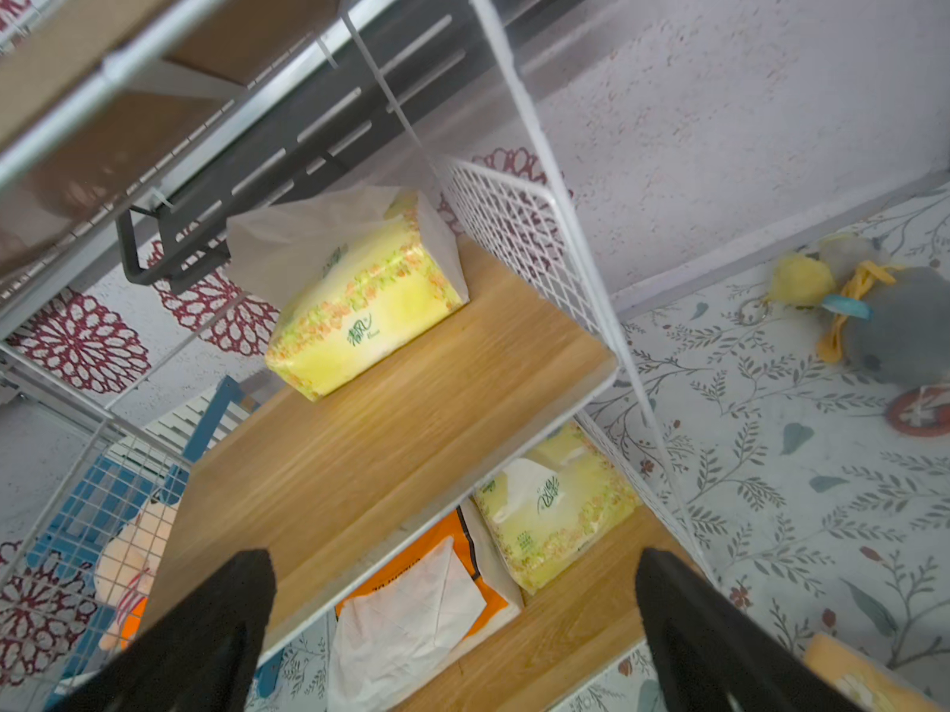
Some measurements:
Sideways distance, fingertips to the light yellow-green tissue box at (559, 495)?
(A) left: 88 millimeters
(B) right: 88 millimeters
B
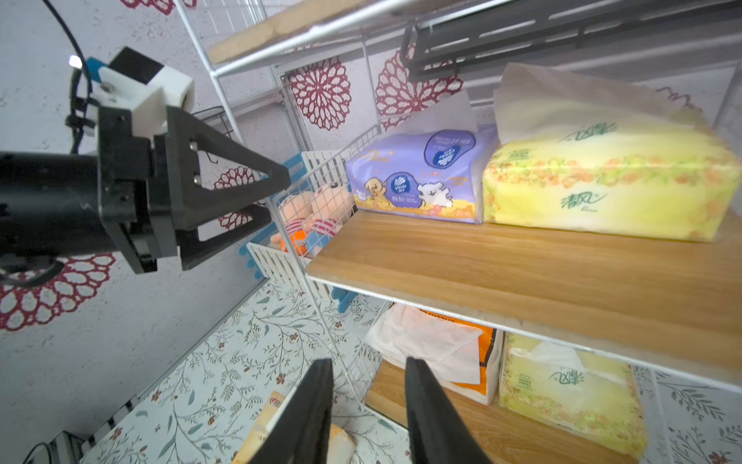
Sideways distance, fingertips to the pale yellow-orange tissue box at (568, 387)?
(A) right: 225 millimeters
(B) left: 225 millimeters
A
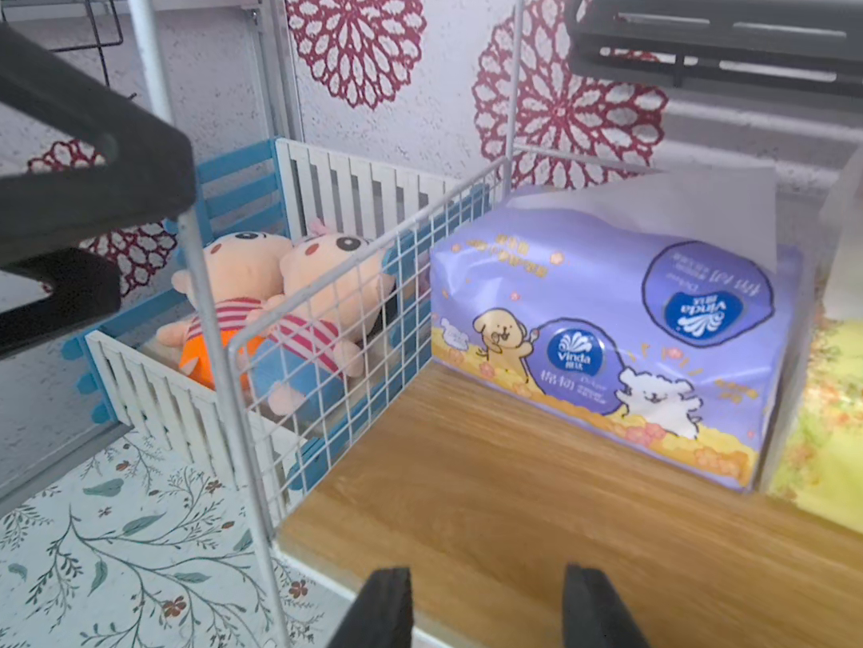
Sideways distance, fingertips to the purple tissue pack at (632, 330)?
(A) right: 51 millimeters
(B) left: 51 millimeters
A
